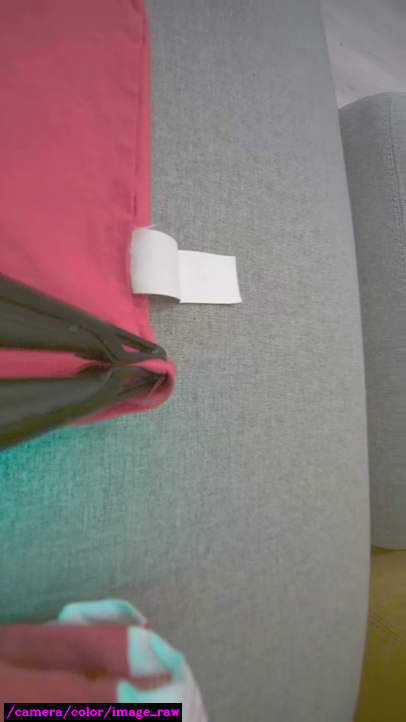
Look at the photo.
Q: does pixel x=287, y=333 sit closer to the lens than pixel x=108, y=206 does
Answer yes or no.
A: No
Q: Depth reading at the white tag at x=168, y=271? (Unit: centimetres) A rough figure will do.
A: 12
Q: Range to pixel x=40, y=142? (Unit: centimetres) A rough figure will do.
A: 11
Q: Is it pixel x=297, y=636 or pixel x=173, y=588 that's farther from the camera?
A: pixel x=297, y=636
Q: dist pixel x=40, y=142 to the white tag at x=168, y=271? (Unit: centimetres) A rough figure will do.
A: 7
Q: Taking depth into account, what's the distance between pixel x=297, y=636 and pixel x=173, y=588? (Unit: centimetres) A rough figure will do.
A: 9
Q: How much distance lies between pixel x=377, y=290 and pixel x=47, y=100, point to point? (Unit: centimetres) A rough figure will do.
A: 31
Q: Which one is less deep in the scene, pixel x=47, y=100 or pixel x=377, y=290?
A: pixel x=47, y=100
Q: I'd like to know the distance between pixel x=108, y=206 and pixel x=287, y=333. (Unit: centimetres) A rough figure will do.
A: 11
